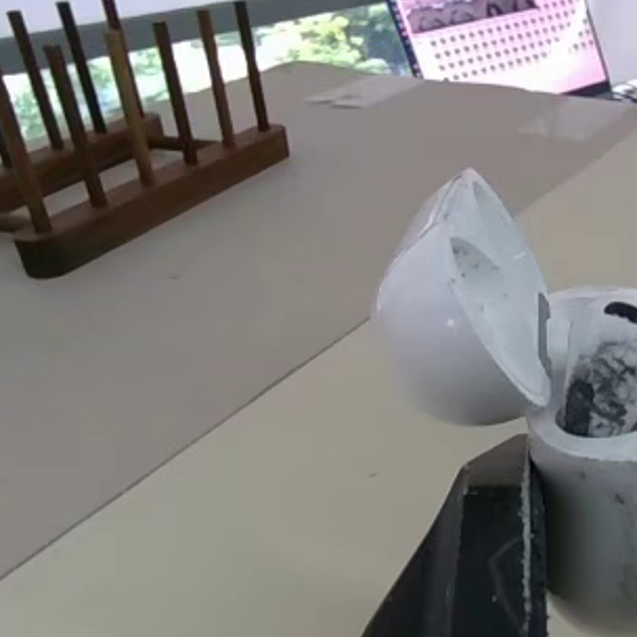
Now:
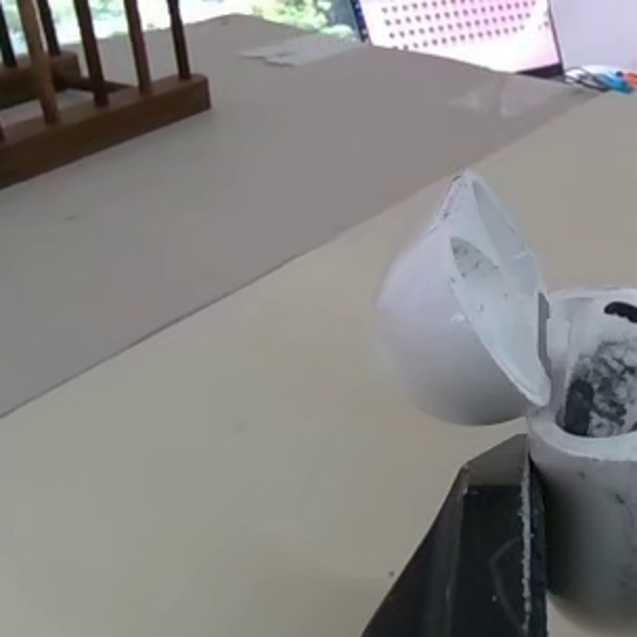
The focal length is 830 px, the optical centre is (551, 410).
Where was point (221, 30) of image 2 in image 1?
[285, 78]
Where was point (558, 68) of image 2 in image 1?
[605, 85]
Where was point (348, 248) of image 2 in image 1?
hidden
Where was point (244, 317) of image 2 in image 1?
[358, 364]
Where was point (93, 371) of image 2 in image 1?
[223, 429]
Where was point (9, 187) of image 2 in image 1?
[113, 250]
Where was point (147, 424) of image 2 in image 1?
[284, 479]
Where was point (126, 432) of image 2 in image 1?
[266, 488]
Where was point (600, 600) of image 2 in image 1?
on the gripper
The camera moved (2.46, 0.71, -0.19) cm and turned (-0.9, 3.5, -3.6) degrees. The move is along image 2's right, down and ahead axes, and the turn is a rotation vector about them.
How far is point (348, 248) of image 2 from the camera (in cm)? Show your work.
In image 1: hidden, so can't triangulate
Estimated depth ≈ 36.6 cm
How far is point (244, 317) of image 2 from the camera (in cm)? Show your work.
In image 1: (358, 364)
Lens distortion: small
With the camera's turn undone = (358, 364) rotated by (0.9, -3.5, 3.6) degrees = (307, 336)
Disparity in x = 307 - 244 = 63 px
Pixels from centre = 307 - 551 = -244 px
Depth = (focal length × move right - pixels from centre × move ahead) / disparity = (830 × 2.46 - (-244) × (-0.19)) / 63 = (2041.8 - 46.36) / 63 = 1995.44 / 63 = 31.7 cm
